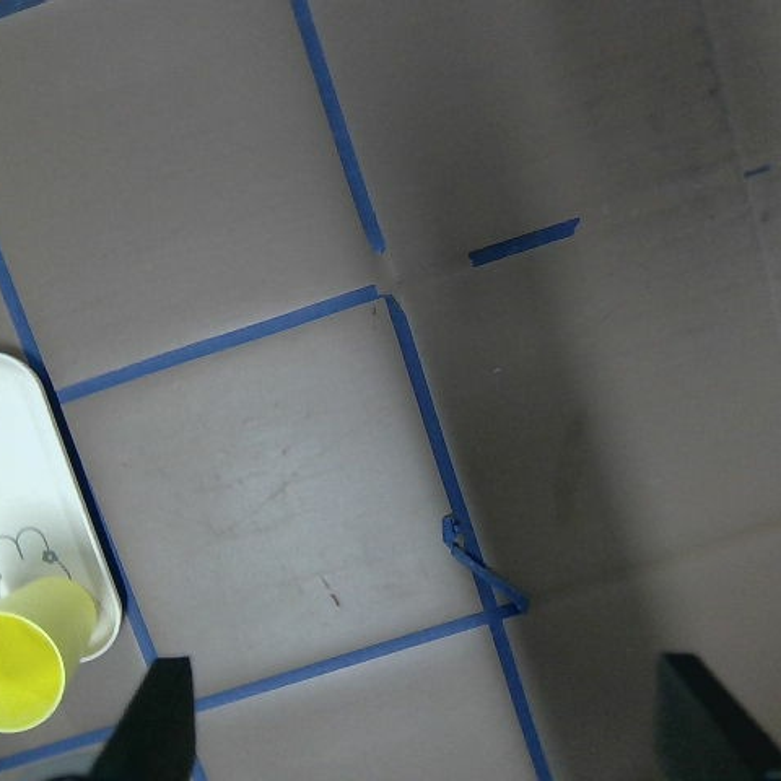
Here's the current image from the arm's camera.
**Question:** Along the approach direction, how far is the cup at (10, 658) past the fingertips? Answer in centimetres. Digits only.
**Answer:** 30.5

**Question:** Does the cup at (10, 658) lie on the left-hand or right-hand side of the gripper?
**Answer:** left

